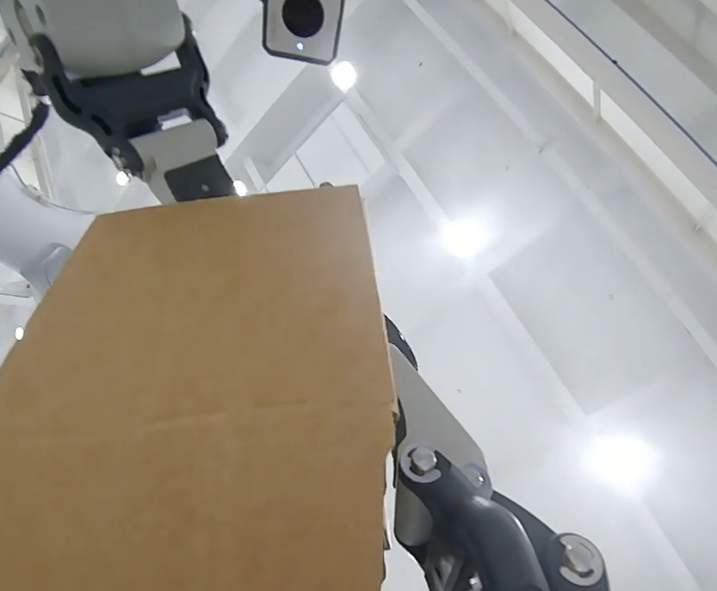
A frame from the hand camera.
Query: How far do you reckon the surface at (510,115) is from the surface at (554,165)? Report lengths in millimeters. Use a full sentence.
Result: The segment joining the surface at (510,115) and the surface at (554,165) has a length of 1103 mm.
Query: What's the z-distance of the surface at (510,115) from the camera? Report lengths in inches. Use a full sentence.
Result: From the viewpoint of this photo, the surface at (510,115) is 263.4 in away.
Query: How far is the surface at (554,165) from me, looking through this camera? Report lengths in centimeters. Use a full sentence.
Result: Looking through the camera, the surface at (554,165) is about 627.4 cm away.
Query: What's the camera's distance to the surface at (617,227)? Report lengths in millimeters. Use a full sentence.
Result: In camera coordinates, the surface at (617,227) has a depth of 5738 mm.
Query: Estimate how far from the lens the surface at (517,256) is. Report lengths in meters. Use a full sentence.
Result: Measured from the camera, the surface at (517,256) is 6.476 m away.
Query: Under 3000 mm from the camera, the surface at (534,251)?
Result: nope
